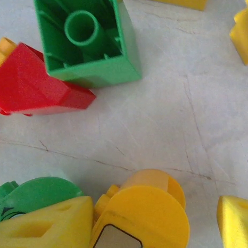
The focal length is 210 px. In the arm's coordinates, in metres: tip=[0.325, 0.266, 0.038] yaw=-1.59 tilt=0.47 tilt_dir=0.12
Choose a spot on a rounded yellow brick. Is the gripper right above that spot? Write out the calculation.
Rounded yellow brick: pixel (144, 218)
Spot straight below the gripper: (155, 207)
Gap right in the image ≈ -0.004 m
Gap up in the image ≈ -0.001 m
Image right, in the arm's axes = (cos(yaw), sin(yaw)) = (cos(-1.59), sin(-1.59)) = (-0.019, -1.000)
Image up, in the arm's axes = (-sin(yaw), cos(yaw)) = (1.000, -0.019)
Move = gap right × image right + gap up × image up = -0.004 × (-0.019, -1.000) + (-0.001) × (1.000, -0.019) = (-0.001, 0.004) m
Target = tip + move = (0.325, 0.266) + (-0.001, 0.004) = (0.324, 0.270) m
Distance to move = √((-0.001)² + 0.004²) = 0.004 m
Lined up (within 0.02 m)? 0.004 < 0.02, so yes
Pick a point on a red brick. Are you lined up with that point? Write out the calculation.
Red brick: pixel (29, 85)
Spot straight below the gripper: (155, 207)
Gap right in the image ≈ -0.055 m
Gap up in the image ≈ 0.055 m
Image right, in the arm's axes = (cos(yaw), sin(yaw)) = (cos(-1.59), sin(-1.59)) = (-0.019, -1.000)
Image up, in the arm's axes = (-sin(yaw), cos(yaw)) = (1.000, -0.019)
Move = gap right × image right + gap up × image up = -0.055 × (-0.019, -1.000) + 0.055 × (1.000, -0.019) = (0.056, 0.054) m
Target = tip + move = (0.325, 0.266) + (0.056, 0.054) = (0.381, 0.320) m
Distance to move = √(0.056² + 0.054²) = 0.078 m
Lined up (within 0.02 m)? 0.078 ≥ 0.02, so no
